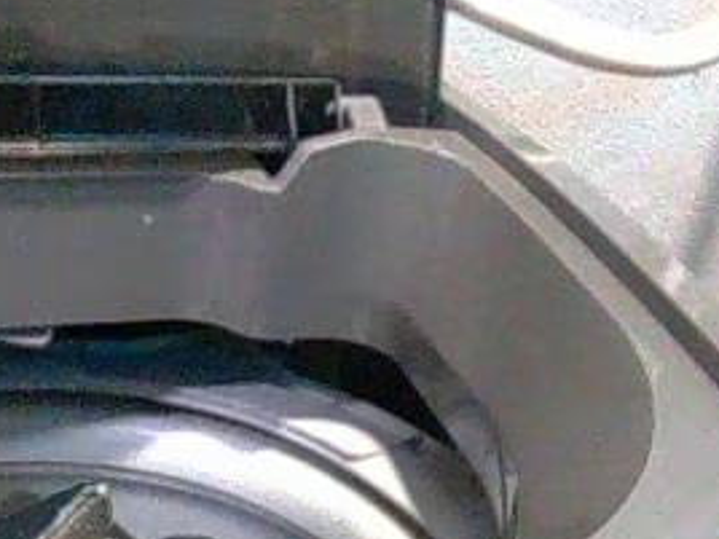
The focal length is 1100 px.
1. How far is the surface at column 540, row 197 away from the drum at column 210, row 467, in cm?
Around 18.9 cm.
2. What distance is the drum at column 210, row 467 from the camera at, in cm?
Around 47.7 cm.
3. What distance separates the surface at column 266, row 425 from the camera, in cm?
Around 47.7 cm.
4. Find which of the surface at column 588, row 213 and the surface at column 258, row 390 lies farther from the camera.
The surface at column 258, row 390.
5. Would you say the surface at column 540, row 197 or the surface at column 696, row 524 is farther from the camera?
The surface at column 540, row 197.
